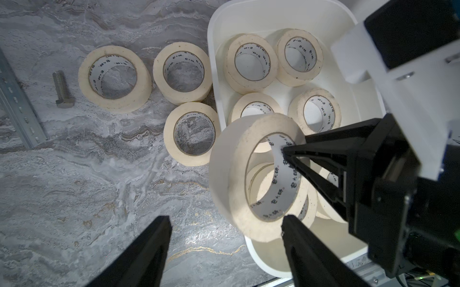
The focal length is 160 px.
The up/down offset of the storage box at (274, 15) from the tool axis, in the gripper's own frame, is 14.7 cm up.
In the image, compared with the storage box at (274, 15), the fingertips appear lower.
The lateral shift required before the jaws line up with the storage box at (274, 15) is 10.2 cm right.
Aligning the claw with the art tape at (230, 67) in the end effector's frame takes 0.8 cm right and 5.5 cm up.
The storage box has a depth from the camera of 34.2 cm.
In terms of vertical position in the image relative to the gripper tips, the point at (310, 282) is further down.
